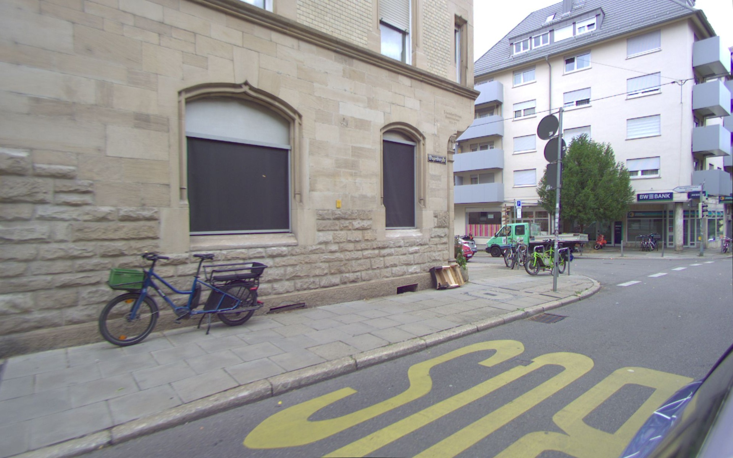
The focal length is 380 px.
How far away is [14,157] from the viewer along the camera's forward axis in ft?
13.9

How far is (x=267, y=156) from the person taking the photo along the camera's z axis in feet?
21.5

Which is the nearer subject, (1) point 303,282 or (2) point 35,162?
(2) point 35,162

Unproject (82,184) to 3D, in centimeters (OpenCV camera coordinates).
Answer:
(-343, -47, 466)

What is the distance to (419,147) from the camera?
8.93 meters

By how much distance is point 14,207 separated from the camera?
13.9 feet

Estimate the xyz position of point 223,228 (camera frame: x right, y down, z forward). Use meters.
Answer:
(-2.19, 0.06, 6.04)

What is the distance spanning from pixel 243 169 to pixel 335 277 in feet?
8.22

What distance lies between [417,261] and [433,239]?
2.50 ft

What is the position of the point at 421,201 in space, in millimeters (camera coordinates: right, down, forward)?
(1402, -519, 8920)

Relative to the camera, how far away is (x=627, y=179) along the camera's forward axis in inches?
982

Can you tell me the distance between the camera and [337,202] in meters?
7.21

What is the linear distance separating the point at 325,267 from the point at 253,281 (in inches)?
65.6

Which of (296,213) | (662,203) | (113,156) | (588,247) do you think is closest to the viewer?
(113,156)

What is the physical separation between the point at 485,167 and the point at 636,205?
481 inches

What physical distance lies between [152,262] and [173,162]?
1.37m

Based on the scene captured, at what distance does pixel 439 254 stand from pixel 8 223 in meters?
7.66

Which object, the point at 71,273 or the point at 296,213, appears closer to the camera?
the point at 71,273

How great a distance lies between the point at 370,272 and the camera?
7736mm

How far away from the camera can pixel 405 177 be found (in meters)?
8.73

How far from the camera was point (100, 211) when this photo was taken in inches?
187

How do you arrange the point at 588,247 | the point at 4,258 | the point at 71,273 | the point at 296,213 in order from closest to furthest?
the point at 4,258 → the point at 71,273 → the point at 296,213 → the point at 588,247

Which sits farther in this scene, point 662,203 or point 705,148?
point 662,203
